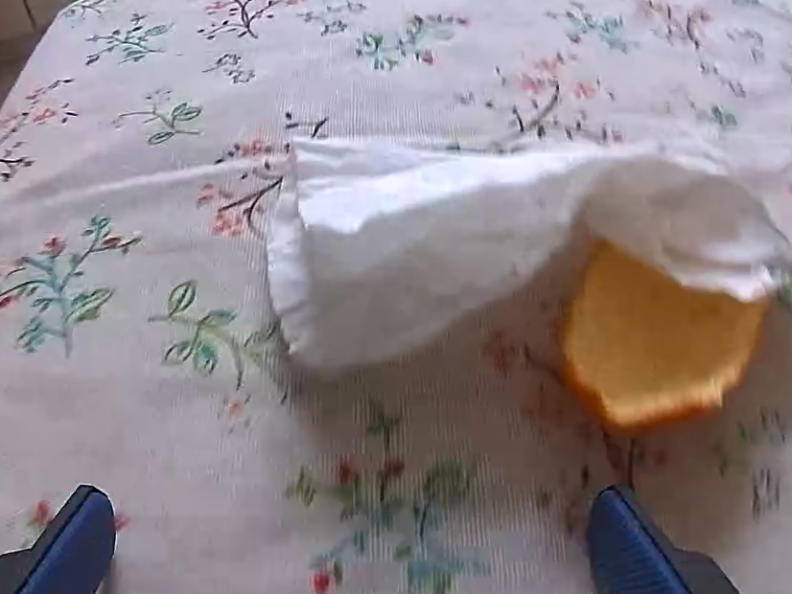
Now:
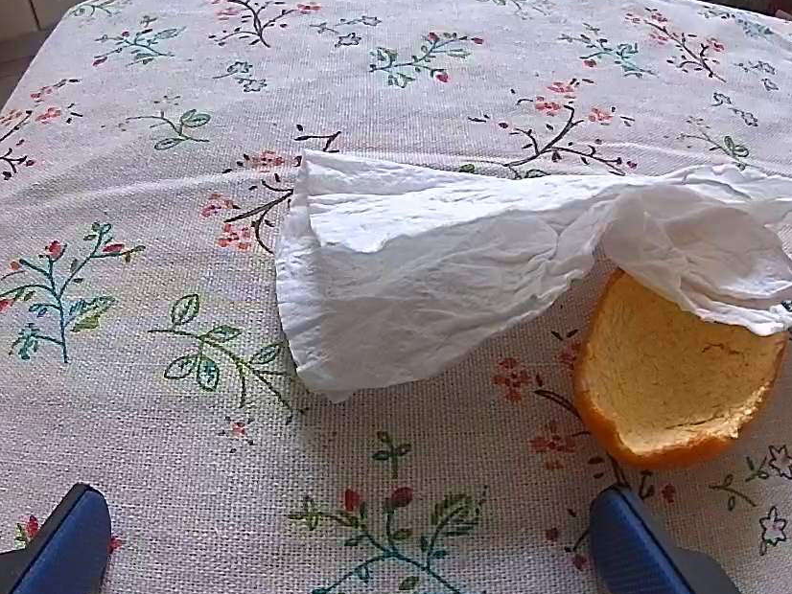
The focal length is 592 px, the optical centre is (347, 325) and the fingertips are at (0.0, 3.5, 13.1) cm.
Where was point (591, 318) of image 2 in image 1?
[576, 288]
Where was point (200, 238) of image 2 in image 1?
[195, 227]
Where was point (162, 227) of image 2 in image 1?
[157, 218]
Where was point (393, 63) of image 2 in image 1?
[379, 48]
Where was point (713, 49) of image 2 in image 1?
[700, 20]
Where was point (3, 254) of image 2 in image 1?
[6, 252]
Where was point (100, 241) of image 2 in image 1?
[98, 235]
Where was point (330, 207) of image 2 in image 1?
[317, 191]
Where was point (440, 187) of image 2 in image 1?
[424, 166]
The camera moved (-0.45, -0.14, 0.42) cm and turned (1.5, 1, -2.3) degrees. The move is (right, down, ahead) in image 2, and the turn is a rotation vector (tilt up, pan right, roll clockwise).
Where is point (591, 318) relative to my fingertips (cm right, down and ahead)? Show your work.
Match in image 1: (576, 288)
Lens distortion: too large to triangulate
Depth by eye ≈ 11.9 cm
Right of the camera ≈ 5.2 cm
Down from the camera ≈ -0.2 cm
Offset = (right, down, depth) - fingertips = (5.2, -0.2, 11.9) - (0.0, 3.5, 13.1) = (5.2, -3.7, -1.2) cm
If I closed now, would that point be between the fingertips? no
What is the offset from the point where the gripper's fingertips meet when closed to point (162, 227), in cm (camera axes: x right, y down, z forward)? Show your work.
Match in image 1: (157, 218)
Lens distortion: too large to triangulate
Depth by eye ≈ 15.6 cm
Right of the camera ≈ -5.1 cm
Down from the camera ≈ -2.7 cm
Offset = (right, down, depth) - fingertips = (-5.1, -2.7, 15.6) - (0.0, 3.5, 13.1) = (-5.1, -6.2, 2.5) cm
If I closed now, would that point be between the fingertips? no
